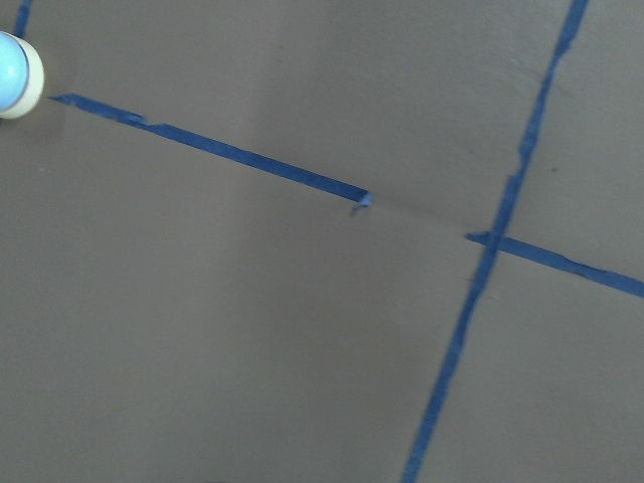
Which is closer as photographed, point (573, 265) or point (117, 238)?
point (573, 265)

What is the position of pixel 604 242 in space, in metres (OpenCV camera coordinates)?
(0.186, 0.001, 0.307)

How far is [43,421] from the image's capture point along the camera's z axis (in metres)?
0.357

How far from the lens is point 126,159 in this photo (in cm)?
34.6

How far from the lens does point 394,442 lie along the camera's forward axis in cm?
32.5

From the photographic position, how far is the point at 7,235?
35.9cm

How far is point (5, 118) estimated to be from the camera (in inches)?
14.10

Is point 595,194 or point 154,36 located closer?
point 595,194

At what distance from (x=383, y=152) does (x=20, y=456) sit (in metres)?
0.362

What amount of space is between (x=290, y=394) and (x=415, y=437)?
9.2 cm

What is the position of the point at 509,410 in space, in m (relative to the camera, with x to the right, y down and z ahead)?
(0.127, 0.116, 0.316)

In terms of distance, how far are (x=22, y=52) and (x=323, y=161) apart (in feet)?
0.764

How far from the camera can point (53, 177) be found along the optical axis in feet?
1.159

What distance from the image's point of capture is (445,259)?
0.319 m

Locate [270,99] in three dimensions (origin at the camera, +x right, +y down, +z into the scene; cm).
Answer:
(-3.8, -10.0, 33.2)

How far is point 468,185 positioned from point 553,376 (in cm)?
14.1

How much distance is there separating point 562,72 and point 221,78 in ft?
0.766

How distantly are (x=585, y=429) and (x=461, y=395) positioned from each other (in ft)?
0.275

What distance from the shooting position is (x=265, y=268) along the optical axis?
0.334 meters

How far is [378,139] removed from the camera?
1.056 feet

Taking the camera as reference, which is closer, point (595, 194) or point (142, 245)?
point (595, 194)
